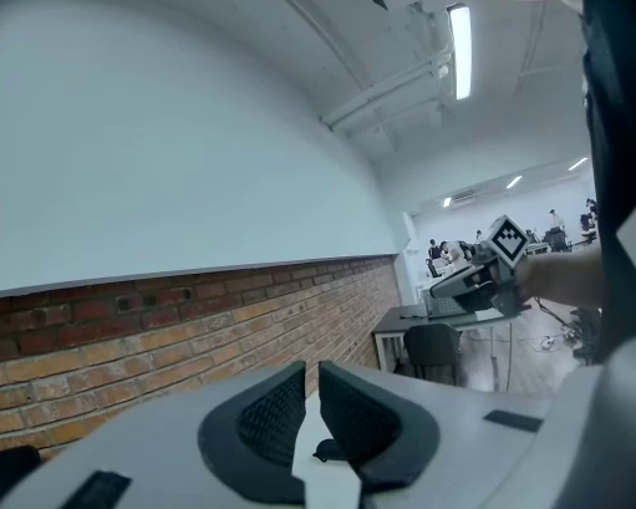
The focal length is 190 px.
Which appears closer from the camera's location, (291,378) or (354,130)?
(291,378)

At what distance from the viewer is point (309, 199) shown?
40.53 inches

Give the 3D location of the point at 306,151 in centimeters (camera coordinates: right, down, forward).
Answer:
(-6.8, -69.4, 118.8)

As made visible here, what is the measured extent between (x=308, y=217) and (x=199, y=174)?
0.557 m

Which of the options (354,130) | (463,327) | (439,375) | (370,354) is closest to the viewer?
(463,327)

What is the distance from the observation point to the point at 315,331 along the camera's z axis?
990 mm

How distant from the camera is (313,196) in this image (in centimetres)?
107.8

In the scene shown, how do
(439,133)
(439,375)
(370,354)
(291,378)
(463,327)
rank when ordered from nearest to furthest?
(291,378)
(463,327)
(370,354)
(439,375)
(439,133)

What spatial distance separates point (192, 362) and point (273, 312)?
394mm

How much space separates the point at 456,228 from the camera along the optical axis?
4.987 meters

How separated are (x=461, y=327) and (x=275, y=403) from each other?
1.680m

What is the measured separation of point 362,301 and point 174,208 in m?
1.526

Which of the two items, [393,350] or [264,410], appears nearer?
[264,410]

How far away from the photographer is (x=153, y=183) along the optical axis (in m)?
0.388

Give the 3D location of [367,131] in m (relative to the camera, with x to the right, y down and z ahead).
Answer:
(0.699, -1.714, 2.370)

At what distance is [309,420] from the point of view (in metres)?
0.625

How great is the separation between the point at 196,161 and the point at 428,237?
613.6 cm

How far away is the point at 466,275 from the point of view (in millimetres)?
279

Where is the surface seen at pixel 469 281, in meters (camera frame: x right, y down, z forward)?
(0.261, 0.042, 0.275)

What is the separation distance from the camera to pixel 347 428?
0.070 metres

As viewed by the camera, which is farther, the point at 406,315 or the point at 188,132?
the point at 406,315

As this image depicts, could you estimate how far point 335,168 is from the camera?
153.8cm

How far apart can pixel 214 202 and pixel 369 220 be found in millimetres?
1627
